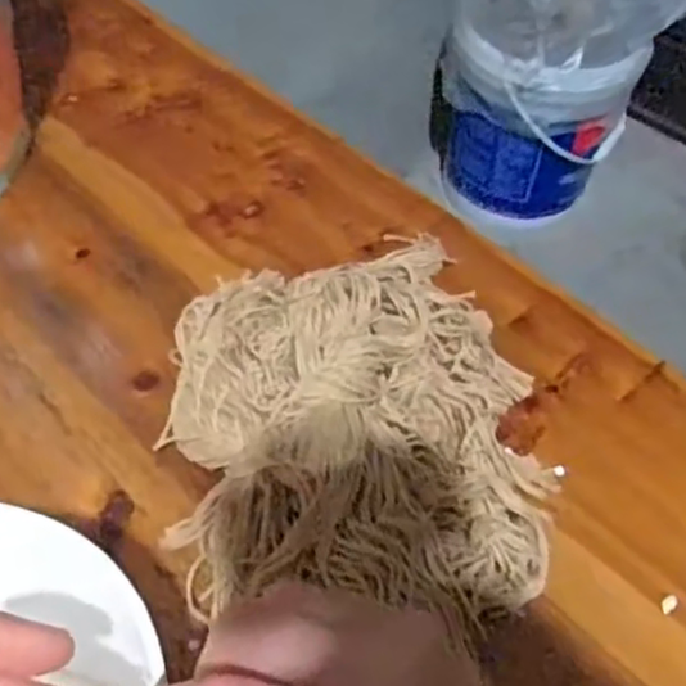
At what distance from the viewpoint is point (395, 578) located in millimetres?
387

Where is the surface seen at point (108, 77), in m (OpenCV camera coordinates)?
(-0.191, -0.218, 0.698)

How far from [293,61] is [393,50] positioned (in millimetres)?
183

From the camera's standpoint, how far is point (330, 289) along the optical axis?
18.60 inches

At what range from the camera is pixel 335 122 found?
1.49m

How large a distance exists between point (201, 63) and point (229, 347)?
0.34 metres

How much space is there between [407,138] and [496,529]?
4.103ft

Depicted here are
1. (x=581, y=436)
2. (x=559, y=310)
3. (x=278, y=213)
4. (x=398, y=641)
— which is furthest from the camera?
(x=278, y=213)

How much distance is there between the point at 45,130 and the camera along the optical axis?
64.8 centimetres

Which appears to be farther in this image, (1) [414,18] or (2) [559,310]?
(1) [414,18]

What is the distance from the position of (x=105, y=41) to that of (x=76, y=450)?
0.41m

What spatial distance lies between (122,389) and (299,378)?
12.4 cm

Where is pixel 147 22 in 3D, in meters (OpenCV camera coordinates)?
(-0.174, -0.286, 0.758)

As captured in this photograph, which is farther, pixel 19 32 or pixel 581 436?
pixel 19 32

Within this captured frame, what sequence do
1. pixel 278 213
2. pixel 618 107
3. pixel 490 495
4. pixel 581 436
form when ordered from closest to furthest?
pixel 490 495, pixel 581 436, pixel 278 213, pixel 618 107

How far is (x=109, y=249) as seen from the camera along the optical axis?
57.5cm

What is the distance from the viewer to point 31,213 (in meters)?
0.60

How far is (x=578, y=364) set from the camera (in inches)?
20.07

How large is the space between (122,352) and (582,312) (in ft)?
0.93

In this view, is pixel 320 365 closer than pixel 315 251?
Yes

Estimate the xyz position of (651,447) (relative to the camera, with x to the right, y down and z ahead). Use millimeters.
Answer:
(172, 57, 480)

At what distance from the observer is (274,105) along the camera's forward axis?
668 mm

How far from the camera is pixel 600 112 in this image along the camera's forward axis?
1.33m
